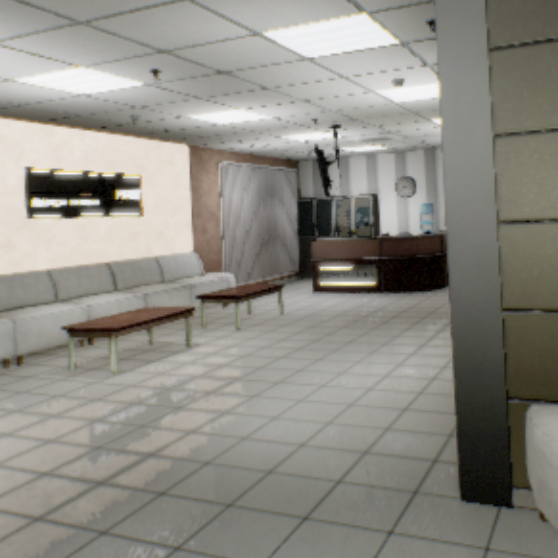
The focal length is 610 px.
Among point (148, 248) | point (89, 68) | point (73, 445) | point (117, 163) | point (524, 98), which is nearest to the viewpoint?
point (524, 98)

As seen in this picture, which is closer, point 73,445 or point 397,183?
point 73,445

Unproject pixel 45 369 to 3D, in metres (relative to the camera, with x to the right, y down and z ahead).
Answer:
(-2.81, 1.04, 7.89)

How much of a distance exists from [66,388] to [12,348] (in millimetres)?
1563

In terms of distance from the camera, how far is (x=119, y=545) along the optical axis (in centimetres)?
353

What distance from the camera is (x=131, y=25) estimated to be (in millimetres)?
4801

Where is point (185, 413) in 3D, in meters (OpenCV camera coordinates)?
(-0.81, 1.16, 5.74)

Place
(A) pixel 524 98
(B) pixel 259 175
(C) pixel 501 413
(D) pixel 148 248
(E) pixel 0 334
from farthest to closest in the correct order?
1. (B) pixel 259 175
2. (D) pixel 148 248
3. (E) pixel 0 334
4. (C) pixel 501 413
5. (A) pixel 524 98

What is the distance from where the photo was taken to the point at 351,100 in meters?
8.28

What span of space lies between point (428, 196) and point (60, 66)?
11238 mm

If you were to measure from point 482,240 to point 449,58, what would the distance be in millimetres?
1080

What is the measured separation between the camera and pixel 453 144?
3.45 m

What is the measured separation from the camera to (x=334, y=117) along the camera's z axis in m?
9.72

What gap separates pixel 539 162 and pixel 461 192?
0.46 metres

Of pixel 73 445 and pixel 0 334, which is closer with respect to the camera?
pixel 73 445

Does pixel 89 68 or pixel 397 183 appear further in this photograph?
pixel 397 183

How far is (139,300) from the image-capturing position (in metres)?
10.0

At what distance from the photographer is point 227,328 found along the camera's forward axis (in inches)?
390

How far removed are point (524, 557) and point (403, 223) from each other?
1327cm

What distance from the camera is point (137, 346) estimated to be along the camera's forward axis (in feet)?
29.4

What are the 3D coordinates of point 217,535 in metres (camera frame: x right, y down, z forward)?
(-0.31, 1.36, 3.54)

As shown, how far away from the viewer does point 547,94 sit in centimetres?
320

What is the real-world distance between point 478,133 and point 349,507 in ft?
7.51
